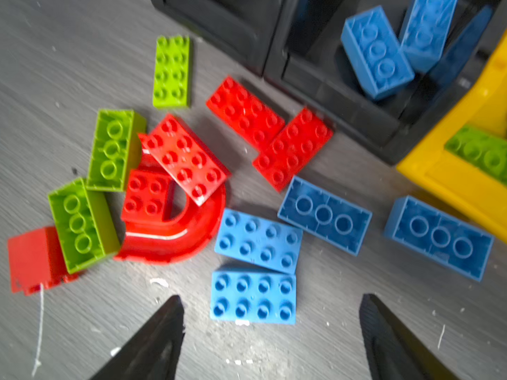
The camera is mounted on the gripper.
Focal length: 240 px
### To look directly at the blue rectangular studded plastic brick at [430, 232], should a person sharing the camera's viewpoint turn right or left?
Right.

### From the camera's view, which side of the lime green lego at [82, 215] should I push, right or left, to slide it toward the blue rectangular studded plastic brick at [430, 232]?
Left.

